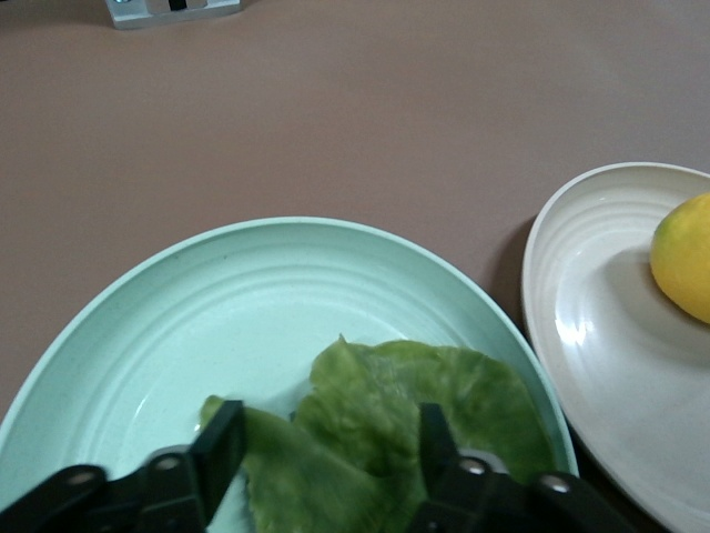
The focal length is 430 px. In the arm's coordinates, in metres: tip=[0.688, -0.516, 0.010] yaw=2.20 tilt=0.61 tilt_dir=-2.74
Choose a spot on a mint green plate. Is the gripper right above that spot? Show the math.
Mint green plate: at (255, 322)
Spot straight below the gripper: (331, 433)
Offset right in the image ≈ -0.032 m
Offset up in the image ≈ 0.046 m
Image right, in the arm's axes = (cos(yaw), sin(yaw)) = (cos(2.20), sin(2.20)) = (-0.589, 0.808)
Image up, in the arm's axes = (-sin(yaw), cos(yaw)) = (-0.808, -0.589)
Move = offset right · image right + offset up · image up = -0.032 · (-0.589, 0.808) + 0.046 · (-0.808, -0.589) = (-0.018, -0.053) m
Target = tip + move = (0.688, -0.516) + (-0.018, -0.053) = (0.670, -0.569) m
Distance to move = √((-0.018)² + (-0.053)²) = 0.056 m
Lined up (within 0.02 m)? 0.056 ≥ 0.02, so no
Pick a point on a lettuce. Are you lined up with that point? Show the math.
Lettuce: at (388, 433)
Spot straight below the gripper: (331, 433)
Offset right in the image ≈ 0.020 m
Offset up in the image ≈ -0.002 m
Image right, in the arm's axes = (cos(yaw), sin(yaw)) = (cos(2.20), sin(2.20)) = (-0.589, 0.808)
Image up, in the arm's axes = (-sin(yaw), cos(yaw)) = (-0.808, -0.589)
Move = offset right · image right + offset up · image up = 0.020 · (-0.589, 0.808) + (-0.002) · (-0.808, -0.589) = (-0.010, 0.017) m
Target = tip + move = (0.688, -0.516) + (-0.010, 0.017) = (0.678, -0.499) m
Distance to move = √((-0.010)² + 0.017²) = 0.01972 m
Lined up (within 0.02 m)? 0.01972 < 0.02, so yes
